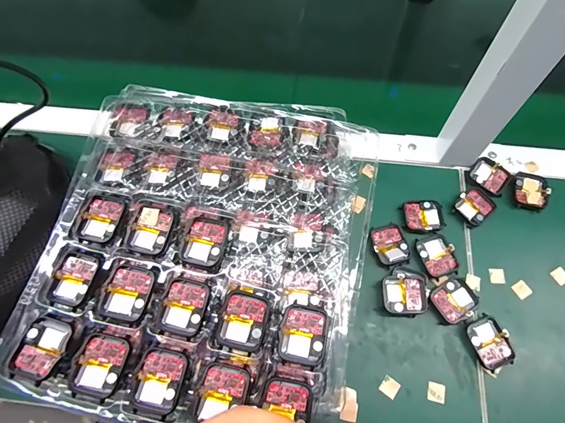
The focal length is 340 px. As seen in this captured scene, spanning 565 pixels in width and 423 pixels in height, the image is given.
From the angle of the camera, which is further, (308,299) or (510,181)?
(510,181)

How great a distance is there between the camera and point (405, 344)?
33.4cm

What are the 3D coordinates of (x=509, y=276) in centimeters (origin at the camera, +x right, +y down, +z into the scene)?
(24.3, 6.9, 35.1)

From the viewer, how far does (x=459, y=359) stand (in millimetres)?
323

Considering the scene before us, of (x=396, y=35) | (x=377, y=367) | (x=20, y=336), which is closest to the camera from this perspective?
(x=20, y=336)

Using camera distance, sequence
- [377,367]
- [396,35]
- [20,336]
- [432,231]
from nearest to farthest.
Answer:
[20,336]
[377,367]
[432,231]
[396,35]

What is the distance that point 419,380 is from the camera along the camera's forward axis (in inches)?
12.59

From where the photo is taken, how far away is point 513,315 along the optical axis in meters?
0.336

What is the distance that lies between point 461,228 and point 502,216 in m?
0.051

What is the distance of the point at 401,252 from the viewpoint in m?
0.359

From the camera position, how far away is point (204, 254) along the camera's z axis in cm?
30.2

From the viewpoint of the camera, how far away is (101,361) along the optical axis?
0.919 feet

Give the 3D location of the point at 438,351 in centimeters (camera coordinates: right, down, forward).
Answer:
(15.4, 13.7, 32.9)

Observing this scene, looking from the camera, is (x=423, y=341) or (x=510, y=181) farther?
(x=510, y=181)

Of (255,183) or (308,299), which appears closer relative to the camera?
(308,299)

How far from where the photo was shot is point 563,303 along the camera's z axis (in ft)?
1.102

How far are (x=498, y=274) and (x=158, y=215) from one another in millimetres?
352

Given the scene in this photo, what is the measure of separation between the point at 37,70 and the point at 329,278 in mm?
517

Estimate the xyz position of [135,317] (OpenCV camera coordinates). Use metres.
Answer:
(-0.120, 0.087, 0.290)

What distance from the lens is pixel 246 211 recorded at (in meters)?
0.323

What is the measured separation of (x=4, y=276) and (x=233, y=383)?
9.89 inches

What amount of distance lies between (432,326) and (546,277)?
5.45 inches

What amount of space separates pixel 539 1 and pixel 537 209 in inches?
8.98
